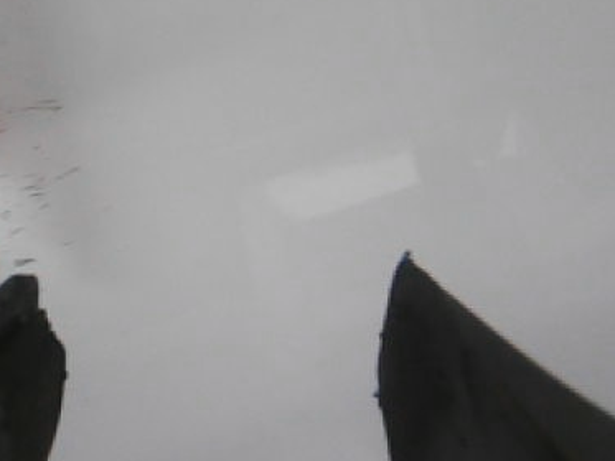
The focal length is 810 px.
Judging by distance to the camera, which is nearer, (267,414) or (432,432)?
(432,432)

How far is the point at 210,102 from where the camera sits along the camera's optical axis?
274 mm

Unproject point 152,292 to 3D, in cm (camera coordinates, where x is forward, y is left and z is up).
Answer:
(31.5, 6.0, -2.4)

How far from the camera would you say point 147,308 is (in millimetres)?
319

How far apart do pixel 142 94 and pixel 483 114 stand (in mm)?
128

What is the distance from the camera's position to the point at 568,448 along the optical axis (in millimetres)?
79

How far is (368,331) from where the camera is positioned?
1.183 ft

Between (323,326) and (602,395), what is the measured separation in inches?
6.54

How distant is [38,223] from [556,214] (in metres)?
0.208

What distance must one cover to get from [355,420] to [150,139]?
7.30 inches

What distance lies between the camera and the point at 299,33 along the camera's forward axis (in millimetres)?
267

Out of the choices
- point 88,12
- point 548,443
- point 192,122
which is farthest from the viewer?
point 192,122

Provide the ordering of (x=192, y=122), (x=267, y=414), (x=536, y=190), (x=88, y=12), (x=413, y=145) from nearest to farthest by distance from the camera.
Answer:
(x=88, y=12), (x=192, y=122), (x=413, y=145), (x=536, y=190), (x=267, y=414)

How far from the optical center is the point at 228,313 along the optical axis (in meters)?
0.332

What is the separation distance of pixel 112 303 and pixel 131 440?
0.079 metres

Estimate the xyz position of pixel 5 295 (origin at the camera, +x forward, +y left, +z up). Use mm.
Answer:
(108, 41, -9)

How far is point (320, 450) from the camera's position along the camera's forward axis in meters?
0.400

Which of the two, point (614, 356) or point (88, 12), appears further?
point (614, 356)

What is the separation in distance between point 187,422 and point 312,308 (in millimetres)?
78

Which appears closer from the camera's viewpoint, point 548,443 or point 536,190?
point 548,443

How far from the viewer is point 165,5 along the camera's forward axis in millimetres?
248

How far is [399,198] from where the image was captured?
32.1 cm

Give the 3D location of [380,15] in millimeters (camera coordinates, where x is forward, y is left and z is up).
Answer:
(272, -25, 73)
